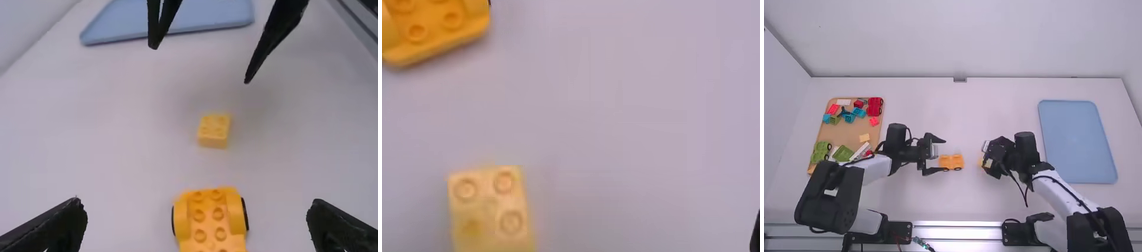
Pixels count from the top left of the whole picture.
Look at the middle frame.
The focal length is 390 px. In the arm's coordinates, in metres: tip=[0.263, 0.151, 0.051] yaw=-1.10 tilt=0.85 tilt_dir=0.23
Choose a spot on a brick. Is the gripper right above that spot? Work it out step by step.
Brick: at (490, 224)
Spot straight below the gripper: (520, 235)
Error right in the image: about -0.012 m
Error up in the image: about 0.004 m
Image right, in the arm's axes = (cos(yaw), sin(yaw)) = (cos(-1.10), sin(-1.10)) = (0.454, -0.891)
Image up, in the arm's axes = (-sin(yaw), cos(yaw)) = (0.891, 0.454)
Move = error right * image right + error up * image up = -0.012 * (0.454, -0.891) + 0.004 * (0.891, 0.454) = (-0.002, 0.013) m
Target = tip + move = (0.263, 0.151) + (-0.002, 0.013) = (0.261, 0.164) m
Distance to move = sqrt((-0.002)^2 + 0.013^2) = 0.013 m
Lined up (within 0.02 m)? 0.013 < 0.02, so yes
